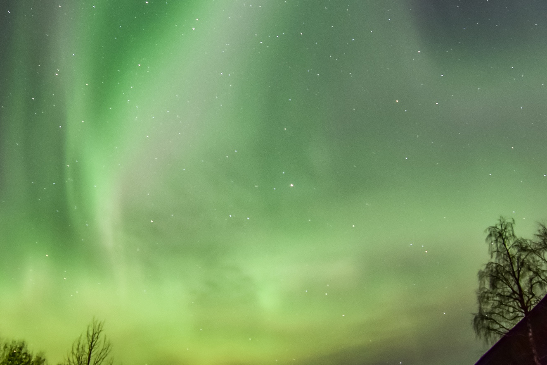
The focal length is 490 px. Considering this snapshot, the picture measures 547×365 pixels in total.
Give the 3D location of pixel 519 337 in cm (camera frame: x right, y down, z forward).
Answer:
(1619, 1029, 3112)

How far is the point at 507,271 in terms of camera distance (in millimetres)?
28877

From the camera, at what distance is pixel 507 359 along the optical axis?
35.5 metres

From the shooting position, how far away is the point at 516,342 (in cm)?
3193

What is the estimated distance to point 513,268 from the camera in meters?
28.8

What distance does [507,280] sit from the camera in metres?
28.7

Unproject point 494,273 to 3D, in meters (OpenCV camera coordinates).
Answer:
(13.52, 5.62, 29.11)

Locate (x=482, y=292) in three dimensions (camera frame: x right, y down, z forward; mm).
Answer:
(12719, 6732, 28912)

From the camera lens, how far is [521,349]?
32.9 meters

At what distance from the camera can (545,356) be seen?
32375mm

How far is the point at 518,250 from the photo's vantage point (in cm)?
2879

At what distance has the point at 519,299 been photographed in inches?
1102
